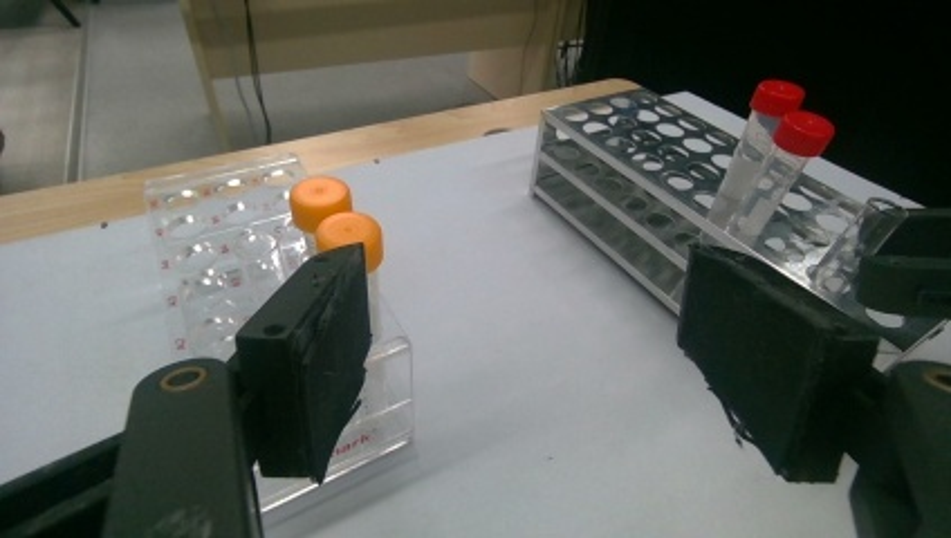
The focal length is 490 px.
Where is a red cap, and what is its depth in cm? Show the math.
Position in the image: (804, 131)
Edges: (780, 121), (826, 144)
Size in pixels = sqrt((826 - 780)^2 + (144 - 121)^2) = 51 px
Actual size ≈ 2.1 cm
Distance from the camera = focal length * actual size / size in pixels = 490 * 2.1 / 51 = 20.2 cm
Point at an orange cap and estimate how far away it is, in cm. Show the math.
Position in the image: (348, 229)
Edges: (320, 222), (382, 250)
Size in pixels = sqrt((382 - 320)^2 + (250 - 222)^2) = 68 px
Actual size ≈ 2.1 cm
Distance from the camera = focal length * actual size / size in pixels = 490 * 2.1 / 68 = 15.1 cm
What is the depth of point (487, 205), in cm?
37.8
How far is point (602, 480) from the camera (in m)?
0.223
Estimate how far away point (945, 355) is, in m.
0.297
